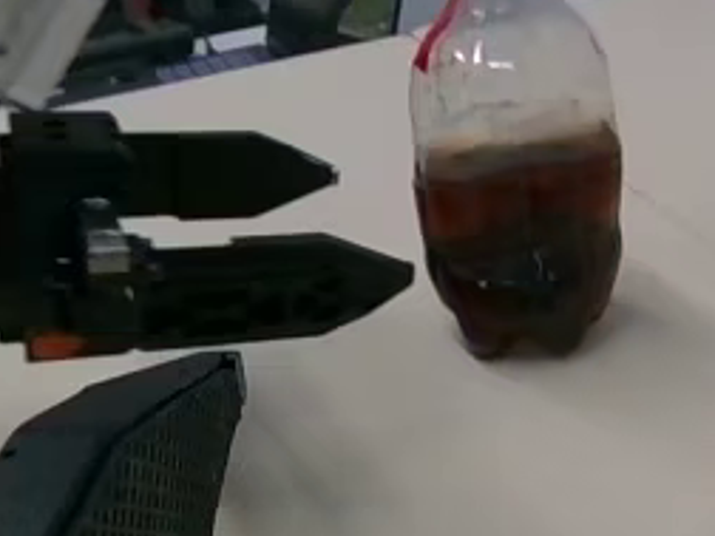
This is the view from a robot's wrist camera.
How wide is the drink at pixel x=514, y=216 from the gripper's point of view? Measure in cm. 6.8 centimeters wide.
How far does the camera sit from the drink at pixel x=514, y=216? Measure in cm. Looks like 36.5 centimeters.
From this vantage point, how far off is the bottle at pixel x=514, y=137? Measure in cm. I'd say 35.5 centimeters.
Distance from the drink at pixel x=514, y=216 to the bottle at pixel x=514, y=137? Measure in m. They're about 0.027 meters apart.
